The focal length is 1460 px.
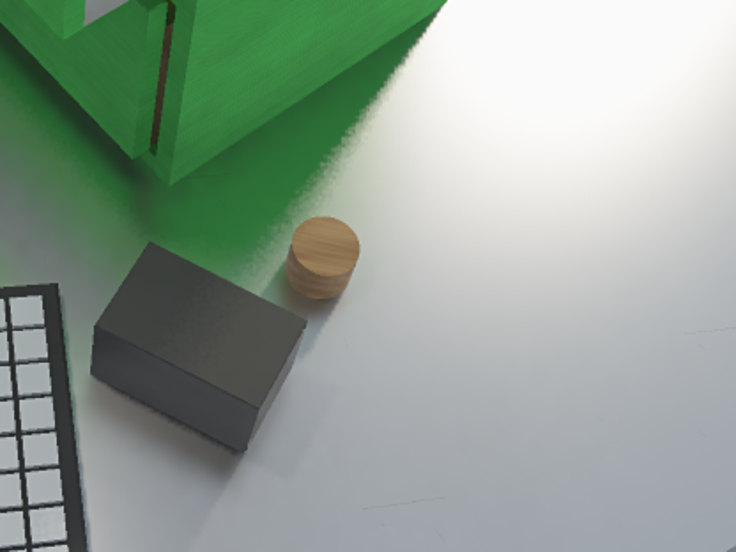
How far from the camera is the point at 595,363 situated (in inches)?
31.74

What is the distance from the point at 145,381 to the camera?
0.720 m

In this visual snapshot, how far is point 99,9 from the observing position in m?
0.657

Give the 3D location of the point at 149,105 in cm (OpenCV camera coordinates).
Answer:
(-11.5, -9.0, 76.1)

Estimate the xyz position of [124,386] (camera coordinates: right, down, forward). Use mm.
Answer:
(-123, 56, 735)

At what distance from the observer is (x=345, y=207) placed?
82.4 cm

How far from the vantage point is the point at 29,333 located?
728 millimetres

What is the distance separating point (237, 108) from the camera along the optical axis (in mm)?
798

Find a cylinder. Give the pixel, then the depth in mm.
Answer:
(322, 257), 774 mm

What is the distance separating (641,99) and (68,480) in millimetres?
429

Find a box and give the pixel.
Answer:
(195, 345)

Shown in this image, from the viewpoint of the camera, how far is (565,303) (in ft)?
2.696

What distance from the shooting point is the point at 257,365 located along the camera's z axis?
70.3cm
